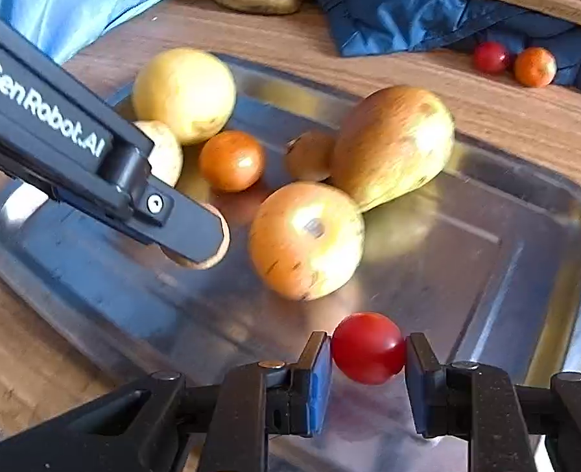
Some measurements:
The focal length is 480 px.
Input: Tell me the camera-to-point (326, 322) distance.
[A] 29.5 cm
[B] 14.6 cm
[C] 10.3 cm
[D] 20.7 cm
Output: D
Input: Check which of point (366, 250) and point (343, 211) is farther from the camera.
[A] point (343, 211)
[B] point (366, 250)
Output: B
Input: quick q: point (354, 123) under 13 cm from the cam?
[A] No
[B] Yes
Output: A
